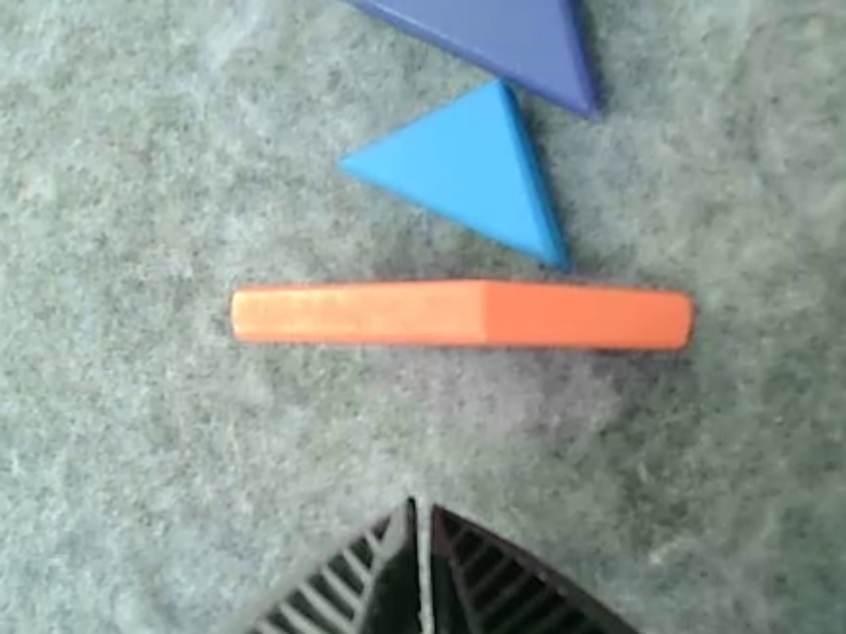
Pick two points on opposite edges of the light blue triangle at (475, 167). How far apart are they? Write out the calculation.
Actual span ≈ 2.6 cm
Endpoints: (452, 219), (511, 91)
Span in the image = sqrt((511 - 452)^2 + (219 - 91)^2) = 141 px
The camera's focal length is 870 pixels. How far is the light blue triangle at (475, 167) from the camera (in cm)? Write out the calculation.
Distance = focal length * actual span / span in the image = 870 * 2.6 / 141 = 16.0 cm
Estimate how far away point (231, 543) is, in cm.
19.2
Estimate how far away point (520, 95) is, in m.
0.17
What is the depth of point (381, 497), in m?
0.18
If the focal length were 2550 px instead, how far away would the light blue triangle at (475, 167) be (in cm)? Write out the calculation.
Distance = focal length * actual span / span in the image = 2550 * 2.6 / 141 = 47.0 cm
